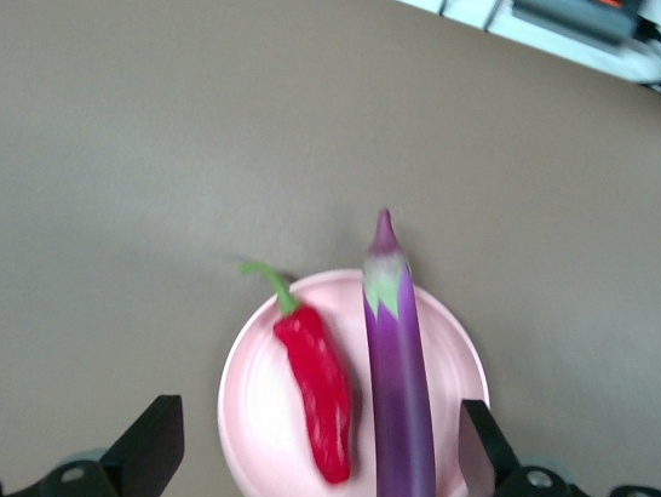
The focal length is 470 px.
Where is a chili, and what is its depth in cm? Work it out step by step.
Position in the image: (316, 388)
Edges: (274, 269), (351, 468)
Size in the image = √((351 − 274)² + (468 − 269)²) = 213 px
Actual size ≈ 15.5 cm
Depth = focal length × actual size ÷ size in the image = 470 × 15.5 ÷ 213 = 34.2 cm
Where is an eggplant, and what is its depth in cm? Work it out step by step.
Position in the image: (398, 413)
Edges: (371, 373), (425, 370)
Size in the image = √((425 − 371)² + (373 − 370)²) = 54 px
Actual size ≈ 3.6 cm
Depth = focal length × actual size ÷ size in the image = 470 × 3.6 ÷ 54 = 31.3 cm
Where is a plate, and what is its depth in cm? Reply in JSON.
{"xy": [252, 413], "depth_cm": 35.8}
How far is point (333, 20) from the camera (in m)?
0.389
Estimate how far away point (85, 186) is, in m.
0.389
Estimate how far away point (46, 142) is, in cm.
39.4
